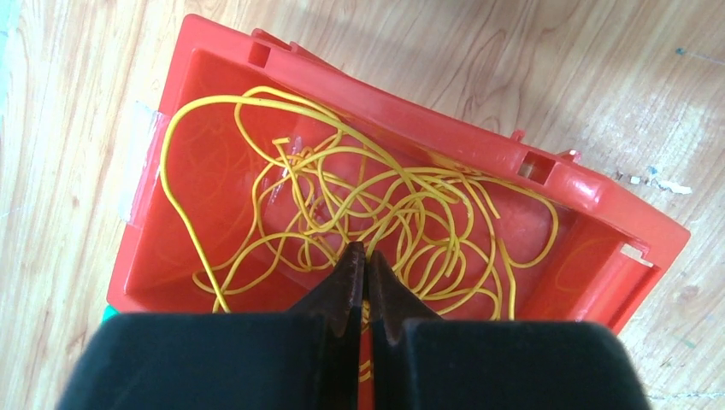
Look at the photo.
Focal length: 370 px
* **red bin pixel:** column 479, row 149
